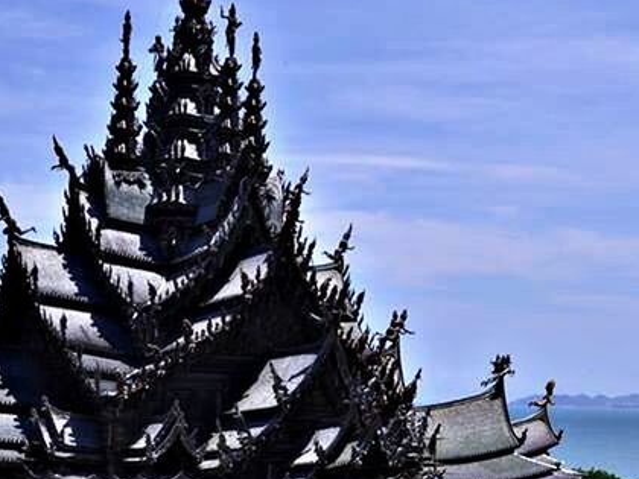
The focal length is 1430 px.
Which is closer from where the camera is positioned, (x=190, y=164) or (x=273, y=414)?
(x=273, y=414)

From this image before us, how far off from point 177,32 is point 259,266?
13.8 metres

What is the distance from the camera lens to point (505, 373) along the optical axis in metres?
56.8

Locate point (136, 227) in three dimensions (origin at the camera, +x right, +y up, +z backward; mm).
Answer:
(-6332, 419, -49440)

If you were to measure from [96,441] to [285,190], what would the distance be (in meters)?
13.7

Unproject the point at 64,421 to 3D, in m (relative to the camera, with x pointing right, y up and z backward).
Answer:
(-7.50, -5.37, -42.17)

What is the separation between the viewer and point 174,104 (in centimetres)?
5419

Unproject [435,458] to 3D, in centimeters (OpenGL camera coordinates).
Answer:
(411, -773, -5065)

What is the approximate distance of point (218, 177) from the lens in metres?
51.0

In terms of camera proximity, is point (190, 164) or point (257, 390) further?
point (190, 164)

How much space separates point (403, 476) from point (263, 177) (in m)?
17.5

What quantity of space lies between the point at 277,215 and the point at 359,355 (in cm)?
776

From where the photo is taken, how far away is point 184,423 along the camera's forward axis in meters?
42.2

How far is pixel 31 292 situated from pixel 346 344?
9.95m

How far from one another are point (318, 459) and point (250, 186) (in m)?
10.5

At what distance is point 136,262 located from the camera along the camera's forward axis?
4770cm

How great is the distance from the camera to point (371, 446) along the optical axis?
42.2 meters

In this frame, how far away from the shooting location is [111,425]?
41.7 meters

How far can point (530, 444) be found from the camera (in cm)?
5795

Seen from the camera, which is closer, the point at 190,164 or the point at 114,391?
the point at 114,391

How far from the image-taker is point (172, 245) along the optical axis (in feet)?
160
